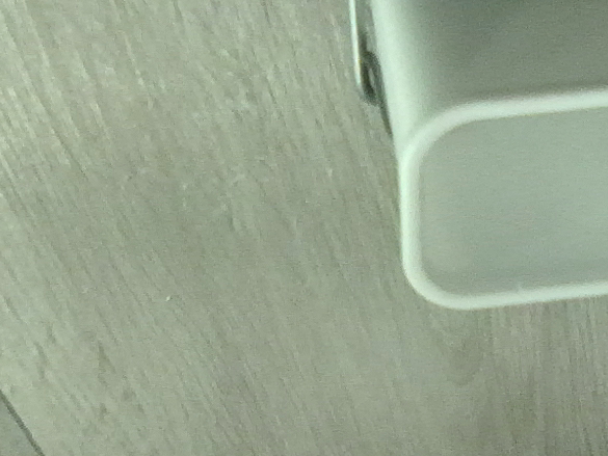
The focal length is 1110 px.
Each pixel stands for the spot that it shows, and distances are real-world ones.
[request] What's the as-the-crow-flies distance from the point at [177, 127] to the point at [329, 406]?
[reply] 0.12 m
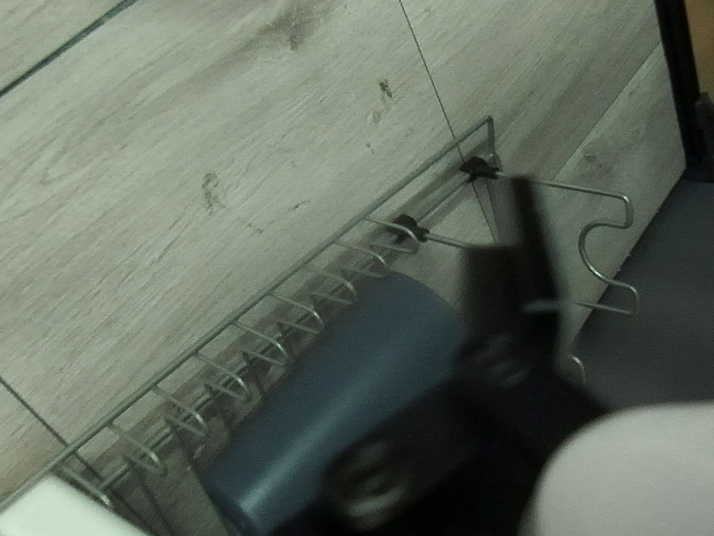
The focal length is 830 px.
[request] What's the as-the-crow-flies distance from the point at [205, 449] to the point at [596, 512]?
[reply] 0.42 m
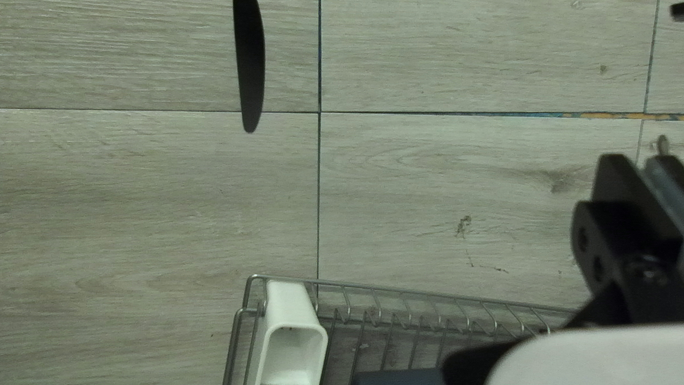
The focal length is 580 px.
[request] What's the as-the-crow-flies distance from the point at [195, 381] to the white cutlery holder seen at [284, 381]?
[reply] 0.13 m
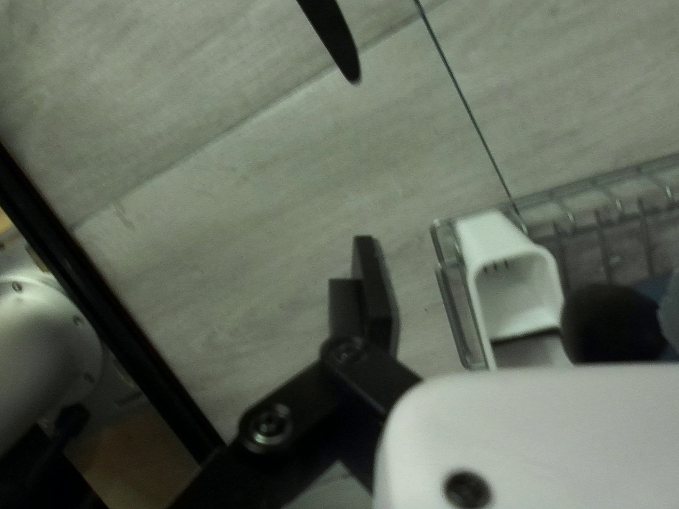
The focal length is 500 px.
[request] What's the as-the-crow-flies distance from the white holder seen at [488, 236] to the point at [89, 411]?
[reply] 0.38 m
